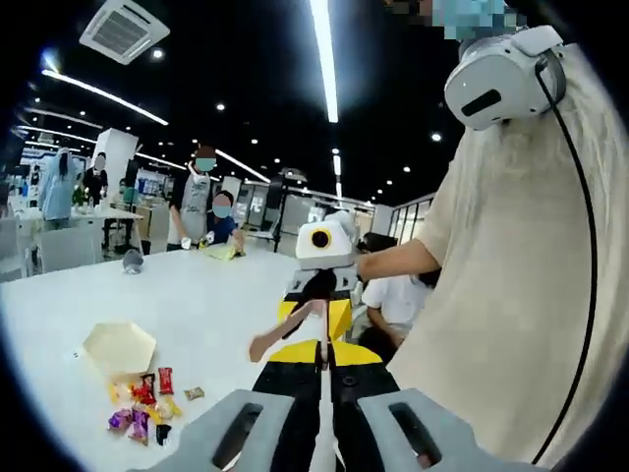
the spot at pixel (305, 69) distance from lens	75 inches
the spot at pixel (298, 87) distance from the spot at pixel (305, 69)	16 inches
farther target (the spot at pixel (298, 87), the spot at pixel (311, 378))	The spot at pixel (298, 87)
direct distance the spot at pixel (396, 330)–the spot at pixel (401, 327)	2 inches
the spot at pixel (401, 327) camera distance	42 inches
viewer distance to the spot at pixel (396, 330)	40 inches
